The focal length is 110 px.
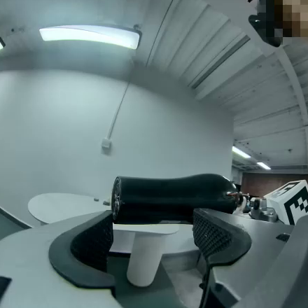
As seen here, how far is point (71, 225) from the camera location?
0.141 ft

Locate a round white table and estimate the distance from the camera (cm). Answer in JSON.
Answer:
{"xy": [62, 205], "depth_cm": 58.7}

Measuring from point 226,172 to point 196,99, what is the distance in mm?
1395

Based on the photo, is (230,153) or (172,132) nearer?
(172,132)

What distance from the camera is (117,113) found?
1.211 m

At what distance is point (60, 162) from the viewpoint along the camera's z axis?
3.111ft

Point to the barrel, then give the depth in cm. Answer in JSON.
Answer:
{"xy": [170, 198], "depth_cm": 8.6}

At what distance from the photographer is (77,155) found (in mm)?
1023

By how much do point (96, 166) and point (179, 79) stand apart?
5.906ft

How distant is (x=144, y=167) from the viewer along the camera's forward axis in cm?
124.1

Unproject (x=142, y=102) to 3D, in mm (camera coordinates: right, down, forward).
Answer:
(-151, -696, 1329)

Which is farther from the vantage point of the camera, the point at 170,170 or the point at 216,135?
the point at 216,135

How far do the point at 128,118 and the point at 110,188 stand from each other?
0.857 m

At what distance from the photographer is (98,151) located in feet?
3.621

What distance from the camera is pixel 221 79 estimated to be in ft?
3.757

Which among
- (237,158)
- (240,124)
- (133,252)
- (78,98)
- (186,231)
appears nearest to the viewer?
(133,252)

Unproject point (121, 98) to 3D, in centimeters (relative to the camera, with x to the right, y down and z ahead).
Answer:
(-41.3, -71.0, 124.7)

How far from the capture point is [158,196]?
84 mm

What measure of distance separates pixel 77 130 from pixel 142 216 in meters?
1.347
